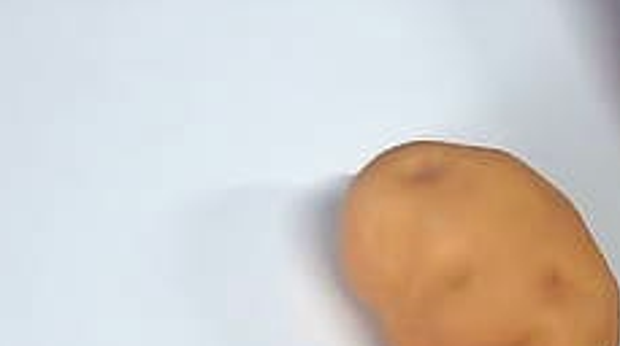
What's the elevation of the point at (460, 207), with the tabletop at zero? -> It's 6.1 cm up.
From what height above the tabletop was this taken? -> The camera is at 31.2 cm.
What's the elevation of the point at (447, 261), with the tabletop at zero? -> Its height is 5.7 cm.
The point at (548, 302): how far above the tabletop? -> It's 6.1 cm up.
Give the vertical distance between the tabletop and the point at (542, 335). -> It's 5.8 cm up.
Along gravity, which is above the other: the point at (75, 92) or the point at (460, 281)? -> The point at (460, 281) is higher.
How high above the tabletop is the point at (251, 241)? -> It's 0.0 cm up.
